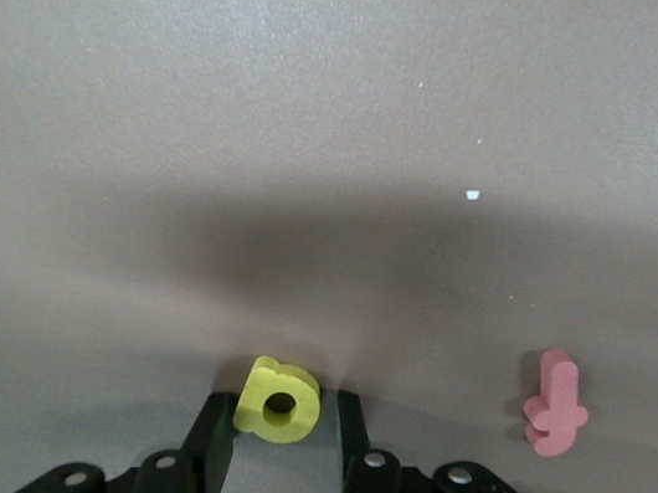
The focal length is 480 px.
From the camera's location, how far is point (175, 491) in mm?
102

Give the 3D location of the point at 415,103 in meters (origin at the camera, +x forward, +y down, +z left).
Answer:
(0.133, -0.039, -0.024)

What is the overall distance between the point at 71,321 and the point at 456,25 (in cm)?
14.1

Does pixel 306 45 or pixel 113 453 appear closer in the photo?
pixel 306 45

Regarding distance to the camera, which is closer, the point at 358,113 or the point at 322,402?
the point at 358,113

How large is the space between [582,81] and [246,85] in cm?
9.2

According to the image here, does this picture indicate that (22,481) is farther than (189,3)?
Yes

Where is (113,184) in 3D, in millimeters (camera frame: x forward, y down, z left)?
(136, -18, 62)

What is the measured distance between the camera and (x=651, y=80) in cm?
13.3

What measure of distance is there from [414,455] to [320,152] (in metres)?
0.105

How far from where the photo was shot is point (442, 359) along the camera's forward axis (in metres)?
0.153

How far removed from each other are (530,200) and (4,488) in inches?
7.72

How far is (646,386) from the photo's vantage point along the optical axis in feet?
0.517

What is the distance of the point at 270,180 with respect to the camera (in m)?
0.137

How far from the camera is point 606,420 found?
161 millimetres

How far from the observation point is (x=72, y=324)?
146 millimetres

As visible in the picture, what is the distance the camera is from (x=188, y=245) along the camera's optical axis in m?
0.141

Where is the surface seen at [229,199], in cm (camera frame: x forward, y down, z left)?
(13.8, -1.4, 2.9)

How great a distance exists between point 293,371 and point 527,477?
0.293 ft

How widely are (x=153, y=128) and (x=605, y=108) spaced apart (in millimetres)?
126

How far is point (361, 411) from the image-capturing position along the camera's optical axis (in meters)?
0.146
